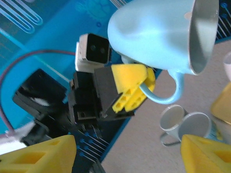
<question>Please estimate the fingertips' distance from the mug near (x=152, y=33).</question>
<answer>Approx. 9.4 cm</answer>
